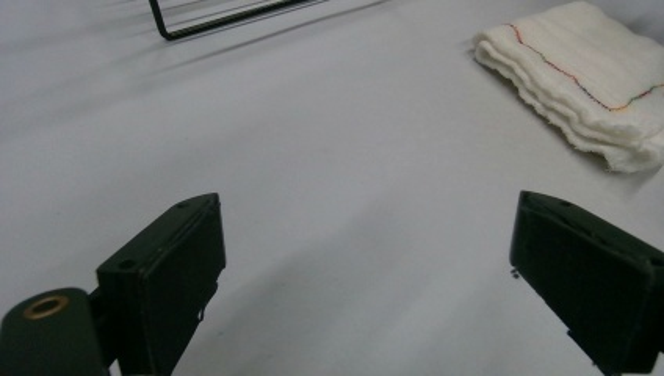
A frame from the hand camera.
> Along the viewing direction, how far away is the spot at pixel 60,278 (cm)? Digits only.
12.3
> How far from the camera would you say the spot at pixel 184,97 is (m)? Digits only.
0.183
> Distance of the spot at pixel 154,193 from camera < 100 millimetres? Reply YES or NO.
NO
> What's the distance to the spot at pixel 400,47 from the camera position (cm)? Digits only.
24.2
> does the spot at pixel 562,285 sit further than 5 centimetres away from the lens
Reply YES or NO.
YES
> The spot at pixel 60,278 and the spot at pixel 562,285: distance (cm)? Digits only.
15.9
